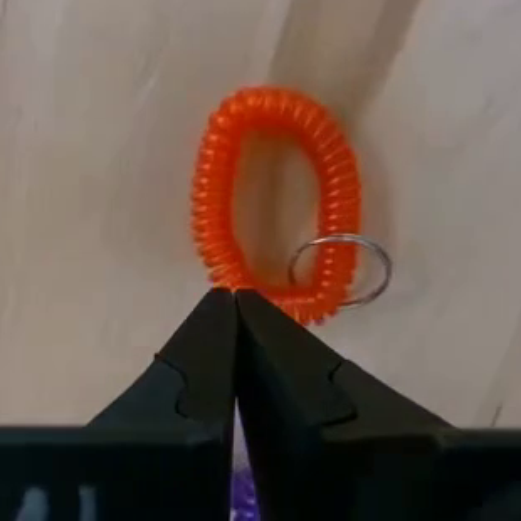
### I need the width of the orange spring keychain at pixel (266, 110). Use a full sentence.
Measured across, the orange spring keychain at pixel (266, 110) comes to 0.042m.

